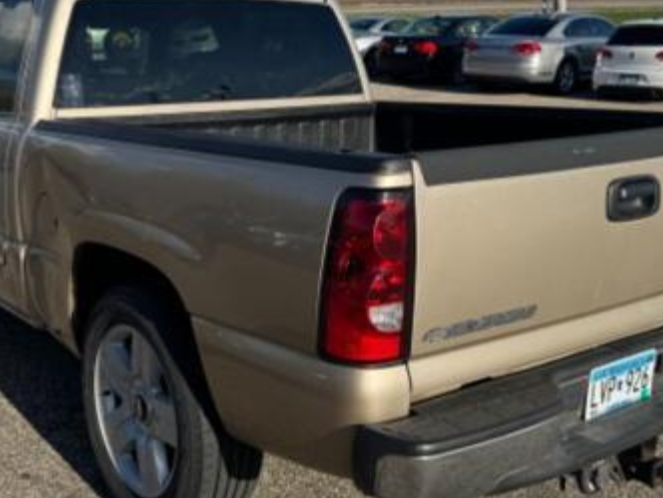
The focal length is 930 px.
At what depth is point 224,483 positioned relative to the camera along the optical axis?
296 centimetres

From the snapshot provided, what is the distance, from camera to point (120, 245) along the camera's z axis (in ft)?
9.85

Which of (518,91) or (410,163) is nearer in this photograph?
(410,163)

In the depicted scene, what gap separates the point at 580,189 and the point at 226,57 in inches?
80.3

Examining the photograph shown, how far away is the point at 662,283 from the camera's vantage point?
3036 mm

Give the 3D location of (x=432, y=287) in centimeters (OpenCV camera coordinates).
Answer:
(25, 9, 237)

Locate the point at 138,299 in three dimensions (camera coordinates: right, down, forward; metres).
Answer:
(-0.63, 0.16, 3.01)

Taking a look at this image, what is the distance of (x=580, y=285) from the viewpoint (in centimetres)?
274

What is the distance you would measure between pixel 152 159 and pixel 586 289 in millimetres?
1341

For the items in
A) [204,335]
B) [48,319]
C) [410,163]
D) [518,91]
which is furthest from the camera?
[518,91]

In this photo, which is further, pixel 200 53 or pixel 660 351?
pixel 200 53

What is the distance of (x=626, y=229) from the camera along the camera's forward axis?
281cm

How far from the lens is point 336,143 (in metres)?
4.44

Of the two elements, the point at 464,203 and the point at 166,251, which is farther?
the point at 166,251

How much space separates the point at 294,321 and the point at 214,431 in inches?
25.0

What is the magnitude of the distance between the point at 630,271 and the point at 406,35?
2087 centimetres

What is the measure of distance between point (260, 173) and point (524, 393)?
3.03ft

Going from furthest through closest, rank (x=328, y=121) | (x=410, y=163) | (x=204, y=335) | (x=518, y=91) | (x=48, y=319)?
(x=518, y=91)
(x=328, y=121)
(x=48, y=319)
(x=204, y=335)
(x=410, y=163)

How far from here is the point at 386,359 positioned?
2.37 meters

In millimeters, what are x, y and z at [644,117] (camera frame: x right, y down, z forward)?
(1134, -486, 3548)

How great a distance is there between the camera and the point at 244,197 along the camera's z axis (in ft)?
8.23

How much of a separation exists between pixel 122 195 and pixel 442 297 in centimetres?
117

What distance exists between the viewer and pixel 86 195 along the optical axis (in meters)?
3.18
